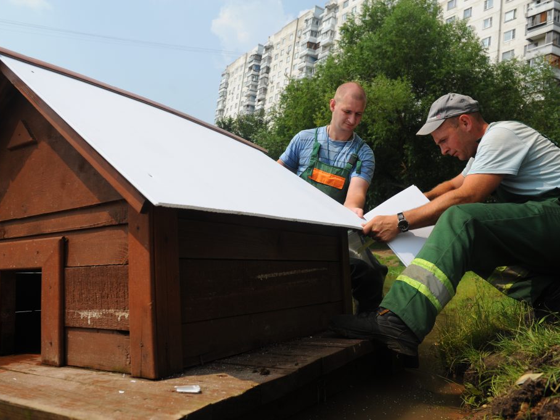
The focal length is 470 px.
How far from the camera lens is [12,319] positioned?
9.53ft

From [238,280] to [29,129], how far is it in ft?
5.00

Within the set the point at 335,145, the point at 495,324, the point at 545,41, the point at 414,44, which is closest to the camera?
the point at 495,324

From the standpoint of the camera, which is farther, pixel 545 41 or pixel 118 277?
pixel 545 41

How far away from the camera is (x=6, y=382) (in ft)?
6.68

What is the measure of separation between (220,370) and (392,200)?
5.68 ft

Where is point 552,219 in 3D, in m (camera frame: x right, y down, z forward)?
(1.57, 0.06, 2.76)

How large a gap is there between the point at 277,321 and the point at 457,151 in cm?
189

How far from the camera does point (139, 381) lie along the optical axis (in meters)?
1.90

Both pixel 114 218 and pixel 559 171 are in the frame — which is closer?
pixel 114 218

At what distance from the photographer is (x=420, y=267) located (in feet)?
8.24

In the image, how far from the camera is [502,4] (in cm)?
4554

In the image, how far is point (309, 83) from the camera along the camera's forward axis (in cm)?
2580

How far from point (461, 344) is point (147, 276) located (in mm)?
2200

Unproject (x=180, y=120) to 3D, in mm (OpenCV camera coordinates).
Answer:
(-756, -678, 3563)

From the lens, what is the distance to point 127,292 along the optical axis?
207 centimetres

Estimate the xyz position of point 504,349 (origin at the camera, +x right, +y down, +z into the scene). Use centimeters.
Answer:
(127, 79, 270)

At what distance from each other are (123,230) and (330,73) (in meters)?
24.4

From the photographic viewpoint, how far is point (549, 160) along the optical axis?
299cm

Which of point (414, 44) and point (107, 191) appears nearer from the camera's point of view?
point (107, 191)

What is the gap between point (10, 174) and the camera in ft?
9.38

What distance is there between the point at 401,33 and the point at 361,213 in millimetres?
22358

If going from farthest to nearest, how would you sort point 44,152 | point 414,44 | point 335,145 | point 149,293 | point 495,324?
point 414,44 > point 335,145 > point 495,324 > point 44,152 > point 149,293
